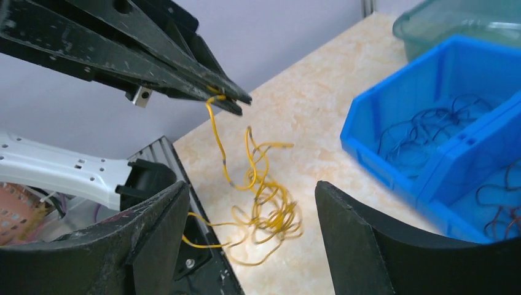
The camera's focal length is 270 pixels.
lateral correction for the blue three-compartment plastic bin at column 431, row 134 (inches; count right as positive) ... 11.3
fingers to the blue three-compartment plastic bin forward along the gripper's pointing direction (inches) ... 8.6
